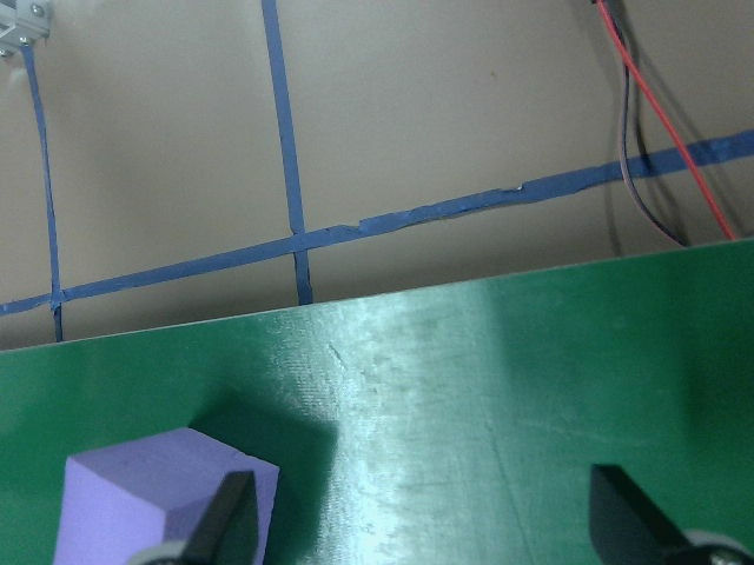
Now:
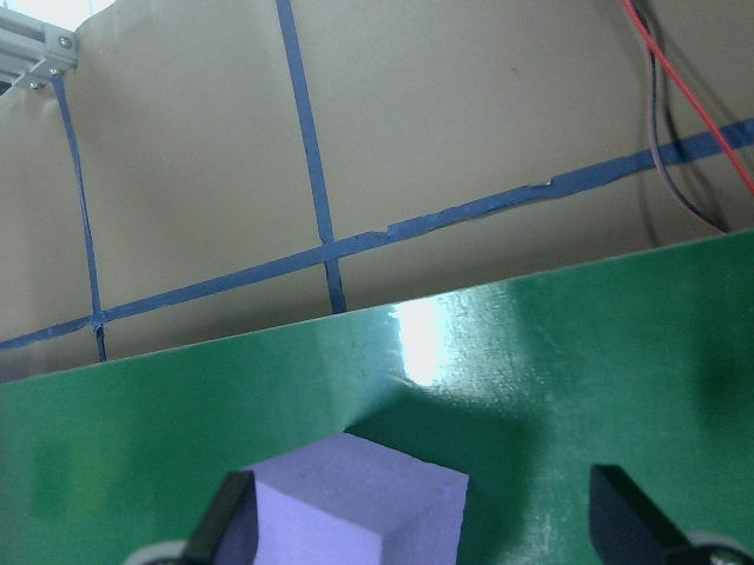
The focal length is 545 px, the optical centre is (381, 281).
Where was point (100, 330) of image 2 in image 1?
[58, 309]
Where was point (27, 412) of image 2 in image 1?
out of view
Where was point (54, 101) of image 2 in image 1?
[23, 71]
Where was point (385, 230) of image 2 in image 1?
[357, 224]
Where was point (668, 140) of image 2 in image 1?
[637, 153]
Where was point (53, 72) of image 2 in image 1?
[23, 40]
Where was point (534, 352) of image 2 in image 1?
[494, 353]
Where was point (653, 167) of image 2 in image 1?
[621, 179]
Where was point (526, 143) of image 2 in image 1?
[500, 146]
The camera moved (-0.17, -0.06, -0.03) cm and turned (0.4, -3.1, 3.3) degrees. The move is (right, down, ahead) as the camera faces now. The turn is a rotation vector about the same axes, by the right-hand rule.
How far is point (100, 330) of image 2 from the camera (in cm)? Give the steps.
In image 1: (58, 309)
Lens distortion: small
Corrected for the turn = (58, 309) rotated by (-0.4, 3.1, -3.3) degrees = (99, 329)
Disparity in x = 99 − 100 = -1 px, too small to triangulate
Estimated depth ≈ 44.9 cm
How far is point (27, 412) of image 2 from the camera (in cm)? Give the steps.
In image 1: out of view, so can't triangulate
Estimated depth ≈ 37.2 cm
